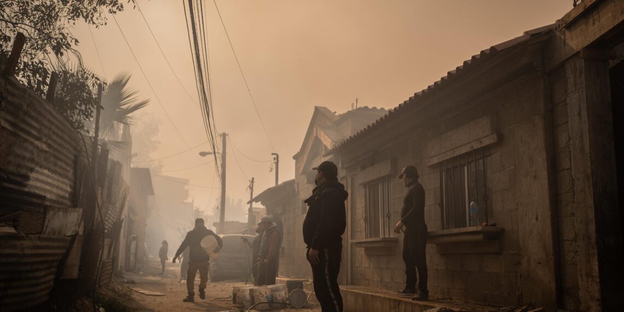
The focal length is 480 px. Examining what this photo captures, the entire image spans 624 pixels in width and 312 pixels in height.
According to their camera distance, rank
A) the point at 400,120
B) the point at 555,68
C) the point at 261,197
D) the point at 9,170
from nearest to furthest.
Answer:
the point at 9,170 → the point at 555,68 → the point at 400,120 → the point at 261,197

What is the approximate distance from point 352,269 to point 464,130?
5.21 metres

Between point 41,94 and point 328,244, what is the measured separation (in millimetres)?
5611

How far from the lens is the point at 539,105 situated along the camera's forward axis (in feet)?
18.6

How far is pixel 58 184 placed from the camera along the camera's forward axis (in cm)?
607

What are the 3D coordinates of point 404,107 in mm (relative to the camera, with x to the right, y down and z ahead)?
(1629, -851, 8492)

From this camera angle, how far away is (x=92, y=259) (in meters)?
7.39

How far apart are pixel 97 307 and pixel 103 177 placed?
2.15 meters

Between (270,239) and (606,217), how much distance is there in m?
7.28

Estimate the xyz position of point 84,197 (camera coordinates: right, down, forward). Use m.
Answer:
(-3.43, 0.62, 7.28)

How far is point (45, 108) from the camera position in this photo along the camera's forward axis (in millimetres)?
5402

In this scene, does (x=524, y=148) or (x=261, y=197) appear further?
(x=261, y=197)

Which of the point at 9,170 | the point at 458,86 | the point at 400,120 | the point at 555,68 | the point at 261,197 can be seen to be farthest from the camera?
the point at 261,197

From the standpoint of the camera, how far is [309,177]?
55.3 feet

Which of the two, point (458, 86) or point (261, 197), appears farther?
point (261, 197)

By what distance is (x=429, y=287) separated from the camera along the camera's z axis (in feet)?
25.7

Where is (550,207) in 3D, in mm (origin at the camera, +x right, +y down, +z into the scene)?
(2640, 571, 5344)

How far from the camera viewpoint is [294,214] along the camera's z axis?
1811cm

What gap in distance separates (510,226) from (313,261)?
9.08ft

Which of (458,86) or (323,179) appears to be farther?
(458,86)

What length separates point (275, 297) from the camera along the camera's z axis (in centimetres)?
907

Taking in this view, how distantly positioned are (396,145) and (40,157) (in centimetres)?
635

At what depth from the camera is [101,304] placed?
784 cm
